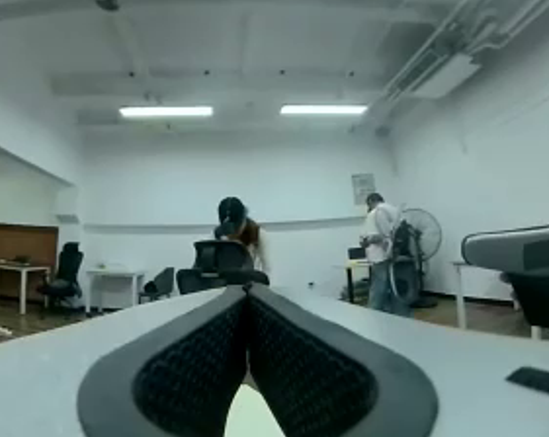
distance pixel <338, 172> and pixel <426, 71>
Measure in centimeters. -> 237.5 cm
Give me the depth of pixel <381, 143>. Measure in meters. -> 5.338 m
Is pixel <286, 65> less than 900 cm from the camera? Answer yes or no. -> yes
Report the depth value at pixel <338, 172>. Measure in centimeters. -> 515.4 cm
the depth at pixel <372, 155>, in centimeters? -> 528.7 cm
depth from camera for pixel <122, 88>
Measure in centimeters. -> 344.5 cm
